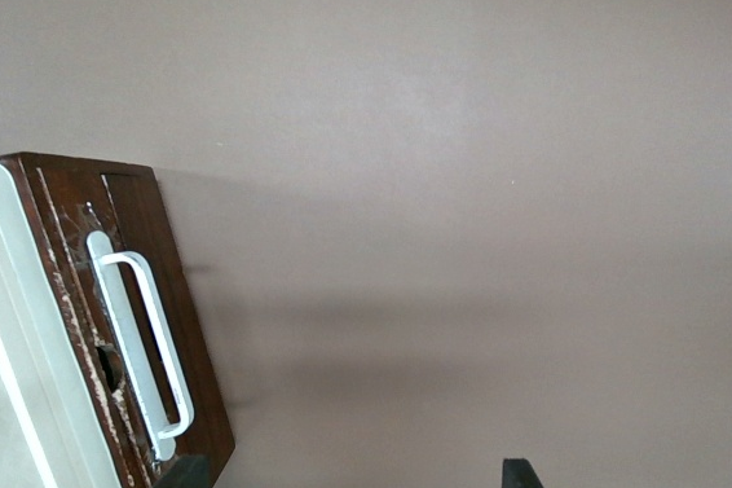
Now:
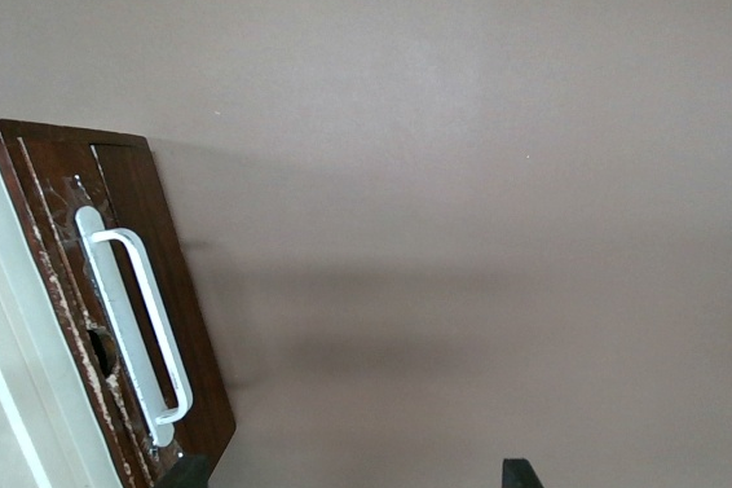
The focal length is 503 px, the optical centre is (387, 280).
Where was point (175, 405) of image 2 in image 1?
[177, 420]
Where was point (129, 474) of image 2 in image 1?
[133, 486]
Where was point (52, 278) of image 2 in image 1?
[64, 298]
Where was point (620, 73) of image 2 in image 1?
[597, 103]
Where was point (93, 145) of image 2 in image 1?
[104, 175]
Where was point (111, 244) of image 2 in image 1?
[119, 266]
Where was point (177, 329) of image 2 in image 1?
[180, 348]
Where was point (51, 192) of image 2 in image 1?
[65, 217]
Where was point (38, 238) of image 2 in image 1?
[52, 260]
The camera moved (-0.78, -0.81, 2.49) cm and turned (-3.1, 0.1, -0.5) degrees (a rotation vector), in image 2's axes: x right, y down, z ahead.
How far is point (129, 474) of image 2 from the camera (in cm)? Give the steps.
In image 1: (133, 486)
Lens distortion: small
Corrected for the turn = (133, 486) rotated by (3.1, -0.1, 0.5) degrees = (135, 453)
Shift in y = 453 − 474 = -21 px
Pixels from centre = 453 − 280 = 173 px
Depth = (focal length × move down − pixels from centre × move ahead) ÷ shift = (503 × (-0.81) − 173 × 2.49) ÷ (-21) = (-407.43 − 430.77) ÷ (-21) = -838.2 ÷ (-21) = 39.9 cm
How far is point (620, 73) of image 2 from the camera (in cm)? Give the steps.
In image 1: (597, 103)
Lens distortion: small
Corrected for the turn = (597, 103) rotated by (3.1, -0.1, 0.5) degrees = (602, 74)
Shift in x = 602 − 620 = -18 px
Pixels from centre = 602 − 387 = 215 px
Depth = (focal length × move right − pixels from centre × move ahead) ÷ shift = (503 × (-0.78) − 215 × 2.49) ÷ (-18) = (-392.34 − 535.35) ÷ (-18) = -927.69 ÷ (-18) = 51.5 cm
